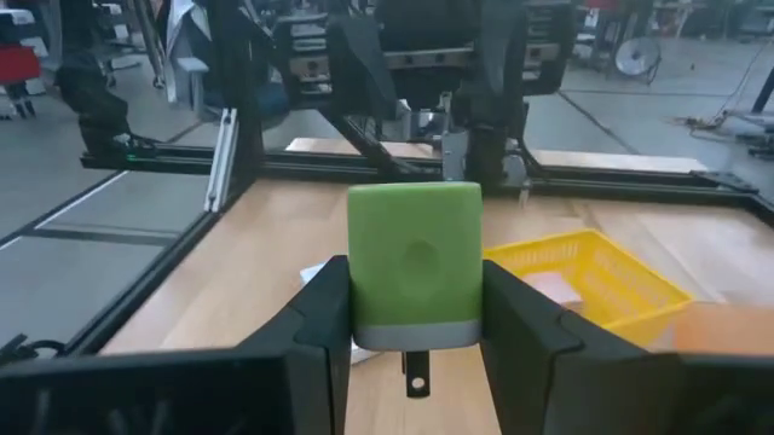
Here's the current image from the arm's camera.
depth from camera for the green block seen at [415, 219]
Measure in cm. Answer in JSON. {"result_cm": 7.8}
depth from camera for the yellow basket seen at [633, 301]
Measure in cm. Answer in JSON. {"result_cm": 34.4}
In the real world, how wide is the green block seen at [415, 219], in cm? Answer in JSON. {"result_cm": 2.8}
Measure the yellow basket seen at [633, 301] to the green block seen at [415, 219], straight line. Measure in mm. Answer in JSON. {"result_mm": 349}
